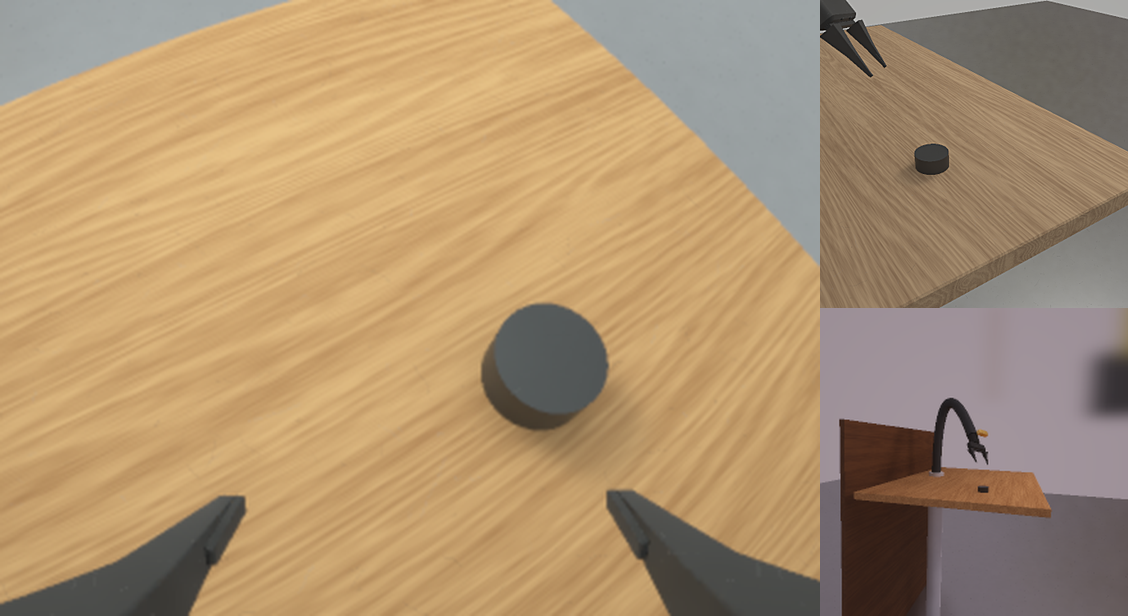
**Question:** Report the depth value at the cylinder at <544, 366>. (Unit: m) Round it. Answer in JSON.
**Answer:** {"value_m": 0.25}

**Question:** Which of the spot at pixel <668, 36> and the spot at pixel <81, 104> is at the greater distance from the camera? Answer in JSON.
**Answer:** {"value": "spot at pixel <668, 36>"}

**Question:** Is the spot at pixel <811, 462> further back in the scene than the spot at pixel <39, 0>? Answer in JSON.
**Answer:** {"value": false}

